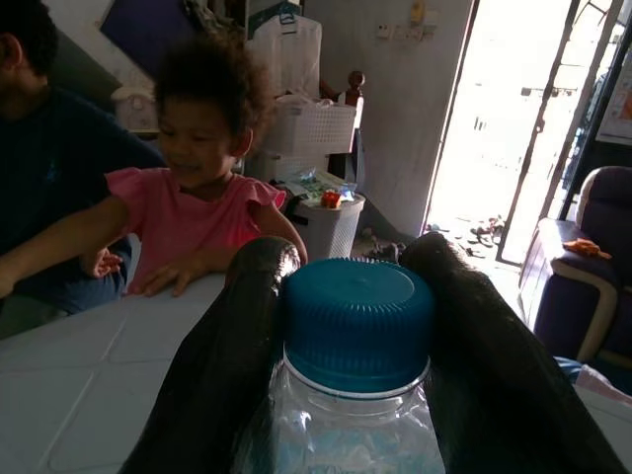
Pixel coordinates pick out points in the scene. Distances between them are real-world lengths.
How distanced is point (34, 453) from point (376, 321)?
0.29 m

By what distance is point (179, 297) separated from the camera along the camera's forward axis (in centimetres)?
46.3

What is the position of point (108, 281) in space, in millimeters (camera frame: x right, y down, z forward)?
(-488, 117, 924)

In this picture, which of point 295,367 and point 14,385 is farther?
point 14,385

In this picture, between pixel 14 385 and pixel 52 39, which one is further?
pixel 52 39

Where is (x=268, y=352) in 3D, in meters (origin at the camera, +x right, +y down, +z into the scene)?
(-0.008, 0.018, 0.061)

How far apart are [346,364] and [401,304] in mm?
14

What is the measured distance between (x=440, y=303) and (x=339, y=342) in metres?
0.02

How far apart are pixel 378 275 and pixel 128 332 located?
1.218 feet

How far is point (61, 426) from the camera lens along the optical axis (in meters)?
0.27

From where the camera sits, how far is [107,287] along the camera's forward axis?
3.028 ft

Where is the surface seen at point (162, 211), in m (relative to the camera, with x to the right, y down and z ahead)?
(-0.269, -0.034, 0.689)

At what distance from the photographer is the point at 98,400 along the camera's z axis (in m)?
0.29

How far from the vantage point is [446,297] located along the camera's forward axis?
0.07 meters

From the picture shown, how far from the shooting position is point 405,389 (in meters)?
0.07

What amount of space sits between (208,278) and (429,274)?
0.48 meters

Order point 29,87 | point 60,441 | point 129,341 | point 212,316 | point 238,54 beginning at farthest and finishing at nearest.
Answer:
point 29,87, point 238,54, point 129,341, point 60,441, point 212,316

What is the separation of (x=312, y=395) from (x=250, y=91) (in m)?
0.59

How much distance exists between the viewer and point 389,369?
68 mm

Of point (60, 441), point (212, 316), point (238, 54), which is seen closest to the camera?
point (212, 316)

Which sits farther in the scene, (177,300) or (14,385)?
(177,300)

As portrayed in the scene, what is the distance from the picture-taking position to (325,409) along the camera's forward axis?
0.07 m

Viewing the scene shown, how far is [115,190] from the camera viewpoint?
664 mm
